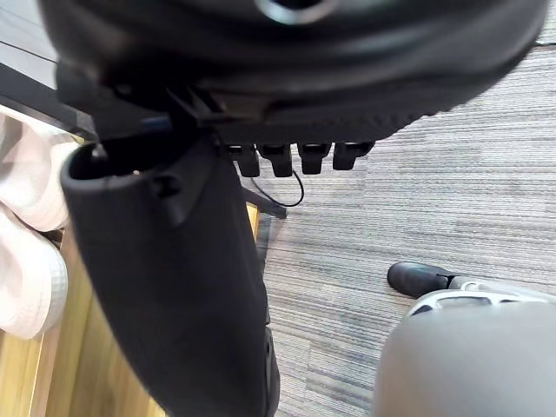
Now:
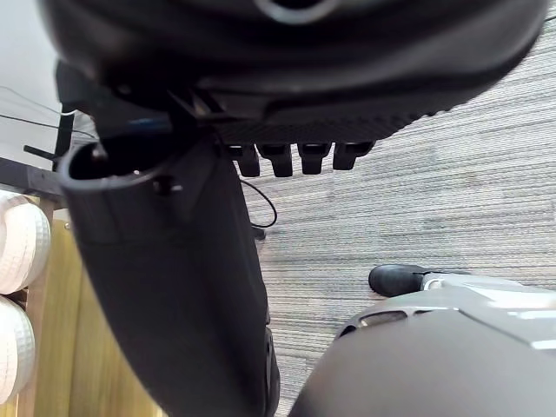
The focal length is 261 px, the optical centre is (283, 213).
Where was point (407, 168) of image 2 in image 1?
[447, 165]
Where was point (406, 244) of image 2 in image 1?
[432, 244]
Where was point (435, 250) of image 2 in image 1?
[463, 255]
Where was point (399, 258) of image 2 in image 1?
[423, 257]
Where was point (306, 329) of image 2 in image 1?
[314, 313]
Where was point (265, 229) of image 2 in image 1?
[287, 209]
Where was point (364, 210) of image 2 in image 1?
[394, 203]
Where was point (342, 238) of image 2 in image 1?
[366, 229]
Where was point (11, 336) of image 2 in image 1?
[47, 274]
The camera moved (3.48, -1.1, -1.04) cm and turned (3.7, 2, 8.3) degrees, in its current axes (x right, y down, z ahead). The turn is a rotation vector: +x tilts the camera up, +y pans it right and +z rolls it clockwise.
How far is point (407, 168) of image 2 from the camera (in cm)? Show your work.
Same point in image 1: (447, 165)
Lens distortion: small
With the camera's turn undone = (447, 165) rotated by (-3.7, -2, -8.3) degrees = (426, 161)
Shift in x = 426 - 407 = 19 px
Pixels from centre = 426 - 283 = 143 px
Depth = (focal length × move right - pixels from centre × move ahead) / shift = (261 × 3.48 - 143 × (-1.04)) / 19 = (908.28 - (-148.72)) / 19 = 1057 / 19 = 55.6 cm
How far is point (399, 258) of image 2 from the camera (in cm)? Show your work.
Same point in image 1: (423, 257)
Lens distortion: small
With the camera's turn undone = (423, 257) rotated by (-3.7, -2, -8.3) degrees = (419, 254)
Shift in x = 419 - 399 = 20 px
Pixels from centre = 419 - 283 = 136 px
Depth = (focal length × move right - pixels from centre × move ahead) / shift = (261 × 3.48 - 136 × (-1.04)) / 20 = (908.28 - (-141.44)) / 20 = 1049.72 / 20 = 52.5 cm
